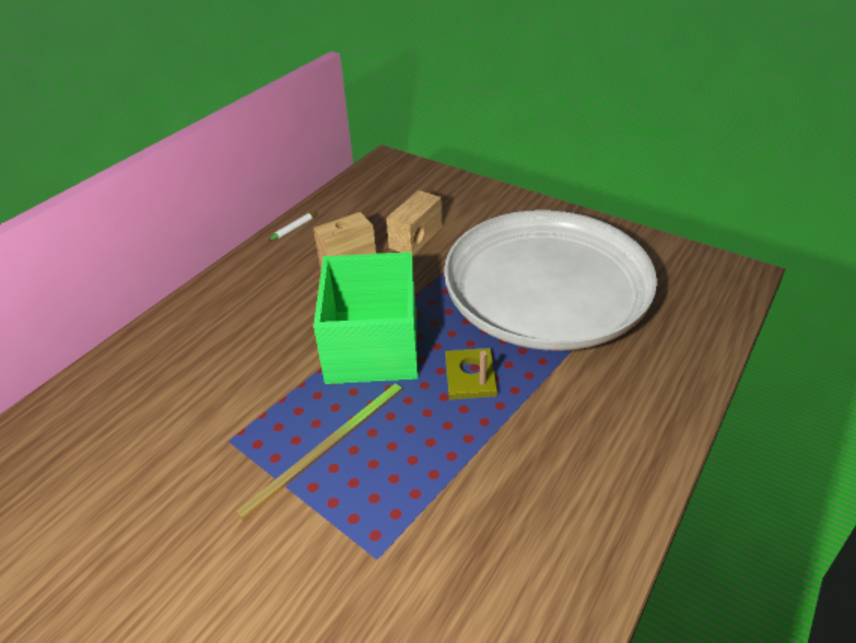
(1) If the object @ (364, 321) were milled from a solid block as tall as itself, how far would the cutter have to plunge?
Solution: 8.7 centimeters
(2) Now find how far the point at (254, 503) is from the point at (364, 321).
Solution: 21.6 centimeters
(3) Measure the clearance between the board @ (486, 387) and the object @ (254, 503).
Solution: 5.3 centimeters
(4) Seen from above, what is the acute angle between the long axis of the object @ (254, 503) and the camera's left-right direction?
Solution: 47°
